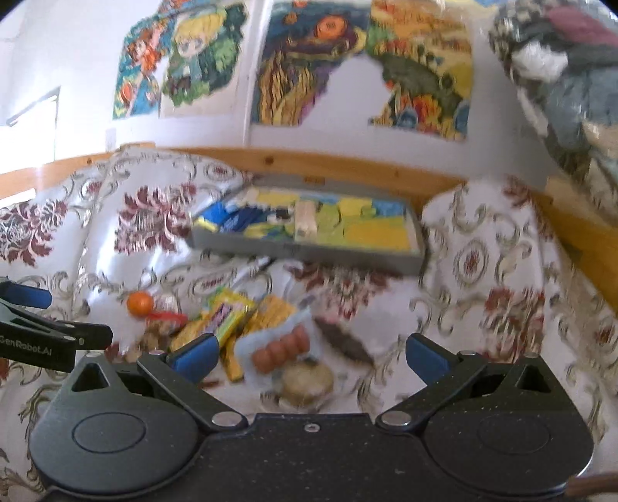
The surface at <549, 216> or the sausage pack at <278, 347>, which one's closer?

sausage pack at <278, 347>

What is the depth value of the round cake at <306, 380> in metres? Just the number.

0.250

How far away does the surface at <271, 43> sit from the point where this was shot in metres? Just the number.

0.570

